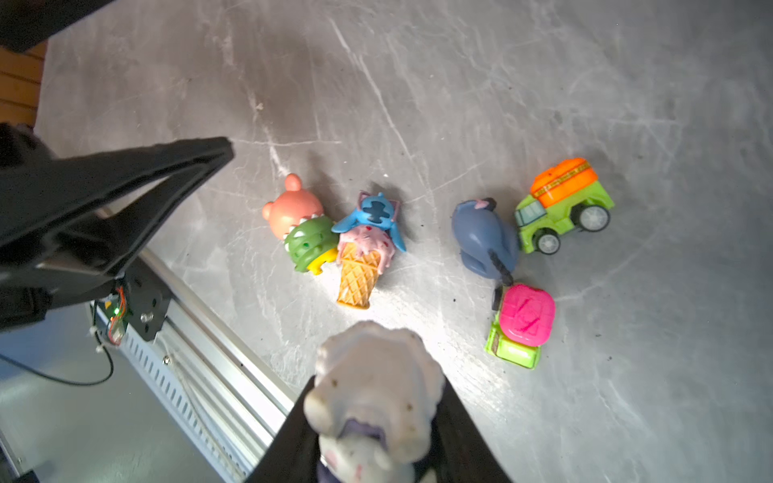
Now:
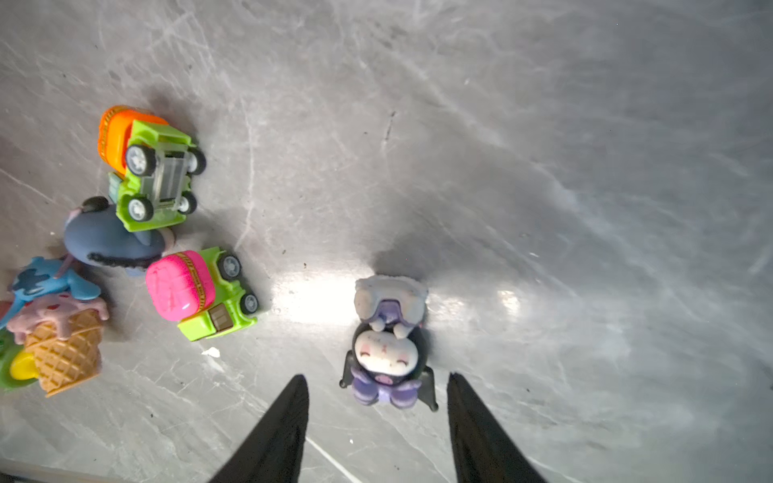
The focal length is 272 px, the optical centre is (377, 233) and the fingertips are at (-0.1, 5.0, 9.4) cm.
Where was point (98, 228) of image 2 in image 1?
[497, 230]
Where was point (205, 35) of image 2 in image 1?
[678, 146]
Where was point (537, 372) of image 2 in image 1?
out of view
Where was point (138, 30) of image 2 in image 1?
[614, 103]
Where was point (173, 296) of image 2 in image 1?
[532, 324]
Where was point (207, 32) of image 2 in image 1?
[683, 146]
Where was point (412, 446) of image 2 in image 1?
out of view
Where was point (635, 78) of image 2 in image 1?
out of view
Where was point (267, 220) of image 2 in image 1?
[604, 303]
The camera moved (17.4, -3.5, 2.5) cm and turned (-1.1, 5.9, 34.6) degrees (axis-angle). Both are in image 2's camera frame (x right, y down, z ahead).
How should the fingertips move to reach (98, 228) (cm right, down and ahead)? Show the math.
Match in image 1: (497, 230)
Lens distortion: small
With the camera's turn undone = (497, 230) rotated by (1.1, -5.9, -34.6) degrees = (443, 168)
Shift in x = 443 - 98 = 345 px
Pixels from centre = 443 - 377 = 66 px
Depth = (focal length * move right - pixels from centre * move ahead) / shift = (272 * 17.4 - 66 * 2.5) / 345 = (4732.8 - 165) / 345 = 4567.8 / 345 = 13.2 cm
Right of the camera = (x - centre x) * depth / focal length = (98 - 377) * 13.2 / 272 = -13.5 cm
Down from the camera = (y - centre y) * depth / focal length = (228 - 233) * 13.2 / 272 = -0.2 cm
Offset = (right, down, depth) - fingertips = (-13.5, -0.2, 13.2) - (-0.1, 5.0, 9.4) = (-13.4, -5.2, 3.8) cm
If I closed now, would that point be between the fingertips? no
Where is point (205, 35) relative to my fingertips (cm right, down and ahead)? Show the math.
Match in image 1: (678, 146)
Lens distortion: small
With the camera's turn undone = (678, 146) rotated by (1.1, -5.9, -34.6) degrees = (534, 12)
Shift in x = 534 - 205 = 329 px
Pixels from centre = 534 - 377 = 157 px
Depth = (focal length * move right - pixels from centre * move ahead) / shift = (272 * 17.4 - 157 * 2.5) / 329 = (4732.8 - 392.5) / 329 = 4340.3 / 329 = 13.2 cm
Right of the camera ≈ -8.4 cm
Down from the camera ≈ -9.1 cm
Offset = (right, down, depth) - fingertips = (-8.4, -9.1, 13.2) - (-0.1, 5.0, 9.4) = (-8.3, -14.1, 3.8) cm
If I closed now, would that point be between the fingertips? no
